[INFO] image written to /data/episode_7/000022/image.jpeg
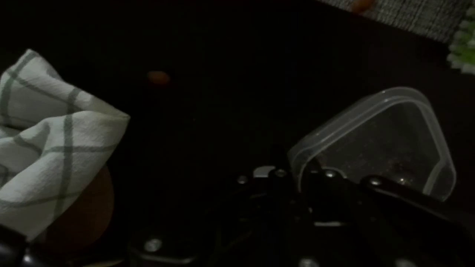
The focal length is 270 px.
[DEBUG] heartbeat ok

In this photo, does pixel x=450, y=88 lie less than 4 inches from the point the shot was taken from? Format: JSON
{"estimate": false}
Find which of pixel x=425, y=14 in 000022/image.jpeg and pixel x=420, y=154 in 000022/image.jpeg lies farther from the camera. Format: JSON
{"estimate": "pixel x=420, y=154 in 000022/image.jpeg"}
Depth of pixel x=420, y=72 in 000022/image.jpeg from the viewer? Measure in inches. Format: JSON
{"estimate_in": 7.2}
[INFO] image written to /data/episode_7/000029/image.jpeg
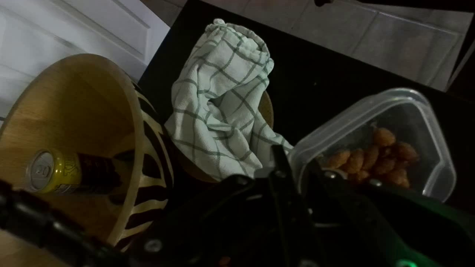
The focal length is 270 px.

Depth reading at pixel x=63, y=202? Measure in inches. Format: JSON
{"estimate_in": 17.8}
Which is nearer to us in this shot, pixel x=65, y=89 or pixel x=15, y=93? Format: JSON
{"estimate": "pixel x=65, y=89"}
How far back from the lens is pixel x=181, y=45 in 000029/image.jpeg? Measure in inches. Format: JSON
{"estimate_in": 20.3}
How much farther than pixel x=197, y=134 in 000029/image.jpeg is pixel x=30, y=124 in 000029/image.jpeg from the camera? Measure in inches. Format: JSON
{"estimate_in": 4.1}
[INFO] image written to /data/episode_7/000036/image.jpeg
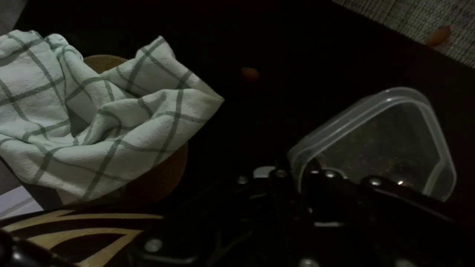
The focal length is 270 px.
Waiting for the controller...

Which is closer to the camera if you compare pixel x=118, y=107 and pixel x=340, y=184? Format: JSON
{"estimate": "pixel x=340, y=184"}
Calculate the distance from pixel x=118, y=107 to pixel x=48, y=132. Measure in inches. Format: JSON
{"estimate_in": 3.0}
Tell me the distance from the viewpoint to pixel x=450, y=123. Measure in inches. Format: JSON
{"estimate_in": 8.7}
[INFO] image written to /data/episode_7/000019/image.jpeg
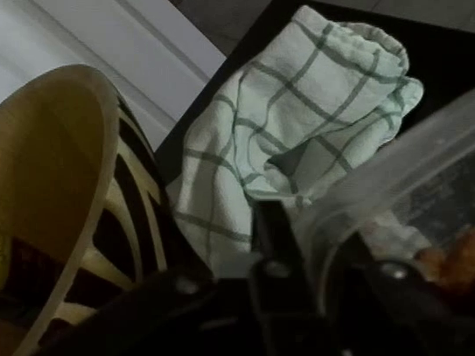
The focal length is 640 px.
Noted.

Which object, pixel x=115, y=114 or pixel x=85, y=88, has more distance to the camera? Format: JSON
{"estimate": "pixel x=85, y=88"}
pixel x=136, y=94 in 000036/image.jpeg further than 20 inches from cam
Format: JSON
{"estimate": false}
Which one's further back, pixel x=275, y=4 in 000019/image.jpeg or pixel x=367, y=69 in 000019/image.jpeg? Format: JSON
{"estimate": "pixel x=275, y=4 in 000019/image.jpeg"}
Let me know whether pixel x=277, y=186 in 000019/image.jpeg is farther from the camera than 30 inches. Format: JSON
{"estimate": false}
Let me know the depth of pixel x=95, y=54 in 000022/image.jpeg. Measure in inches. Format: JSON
{"estimate_in": 8.3}
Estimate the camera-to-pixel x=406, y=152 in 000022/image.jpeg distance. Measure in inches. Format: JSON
{"estimate_in": 7.6}
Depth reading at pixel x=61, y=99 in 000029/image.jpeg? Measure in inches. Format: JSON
{"estimate_in": 17.1}
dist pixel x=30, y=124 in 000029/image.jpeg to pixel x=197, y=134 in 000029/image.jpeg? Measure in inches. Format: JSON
{"estimate_in": 11.9}
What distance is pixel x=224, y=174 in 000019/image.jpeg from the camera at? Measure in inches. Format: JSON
{"estimate_in": 14.8}
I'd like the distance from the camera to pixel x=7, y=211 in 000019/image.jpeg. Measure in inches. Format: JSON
{"estimate_in": 22.5}
